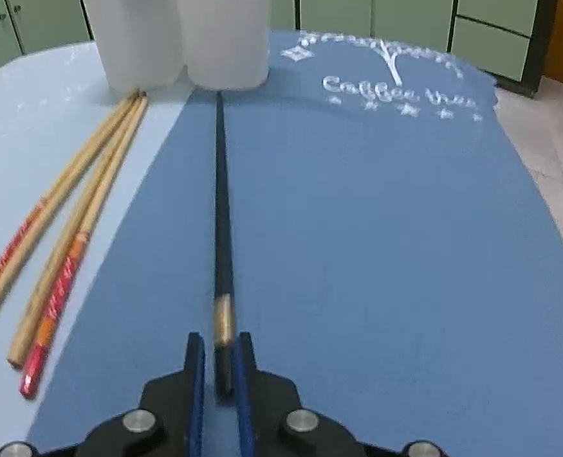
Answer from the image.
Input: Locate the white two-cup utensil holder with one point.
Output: (179,16)
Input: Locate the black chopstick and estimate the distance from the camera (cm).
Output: (222,215), 18.8 cm
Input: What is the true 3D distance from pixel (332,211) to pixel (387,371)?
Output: Approximately 8.8 cm.
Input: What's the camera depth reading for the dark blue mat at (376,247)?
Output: Approximately 18.3 cm.
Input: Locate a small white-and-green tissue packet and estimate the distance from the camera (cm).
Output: No small white-and-green tissue packet visible.
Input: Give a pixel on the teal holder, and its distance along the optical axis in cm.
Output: Teal holder not found.
